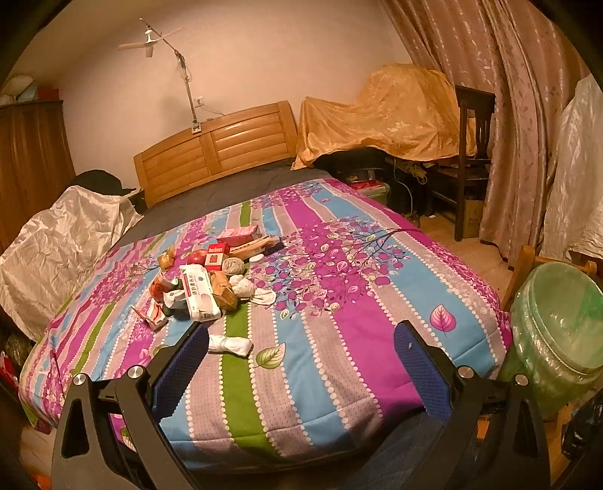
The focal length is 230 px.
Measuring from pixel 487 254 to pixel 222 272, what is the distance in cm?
143.8

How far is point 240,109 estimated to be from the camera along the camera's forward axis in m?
1.68

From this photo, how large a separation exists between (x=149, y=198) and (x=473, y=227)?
2.66 m

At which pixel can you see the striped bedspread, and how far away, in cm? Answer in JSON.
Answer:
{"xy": [339, 302], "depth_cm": 37.5}

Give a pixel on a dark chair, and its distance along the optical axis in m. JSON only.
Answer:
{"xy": [471, 158], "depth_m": 1.025}

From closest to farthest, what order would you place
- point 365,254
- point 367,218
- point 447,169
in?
1. point 365,254
2. point 367,218
3. point 447,169

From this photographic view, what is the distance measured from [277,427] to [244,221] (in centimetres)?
73.6

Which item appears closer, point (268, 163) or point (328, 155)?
point (328, 155)

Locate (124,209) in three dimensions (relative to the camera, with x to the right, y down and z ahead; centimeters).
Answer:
(-138.2, -36.5, 140.0)

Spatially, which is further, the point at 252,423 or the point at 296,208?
the point at 296,208

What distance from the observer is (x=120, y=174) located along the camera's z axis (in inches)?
65.52

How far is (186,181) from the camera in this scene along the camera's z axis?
1.81 m

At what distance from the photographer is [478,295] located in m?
0.29

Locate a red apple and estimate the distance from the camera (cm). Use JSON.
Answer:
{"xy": [197, 257], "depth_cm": 55.3}

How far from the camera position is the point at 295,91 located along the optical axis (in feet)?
5.48

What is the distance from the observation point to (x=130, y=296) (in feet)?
1.82

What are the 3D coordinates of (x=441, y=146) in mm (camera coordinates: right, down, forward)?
(892, -695, 1152)

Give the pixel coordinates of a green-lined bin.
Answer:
[558,328]

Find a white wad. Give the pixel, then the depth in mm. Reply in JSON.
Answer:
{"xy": [230, 345], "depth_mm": 320}

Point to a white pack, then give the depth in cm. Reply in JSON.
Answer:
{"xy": [200, 298], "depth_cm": 41.2}

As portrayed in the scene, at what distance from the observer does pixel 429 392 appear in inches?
2.79

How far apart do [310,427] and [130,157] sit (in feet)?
8.02

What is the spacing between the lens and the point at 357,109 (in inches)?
59.41
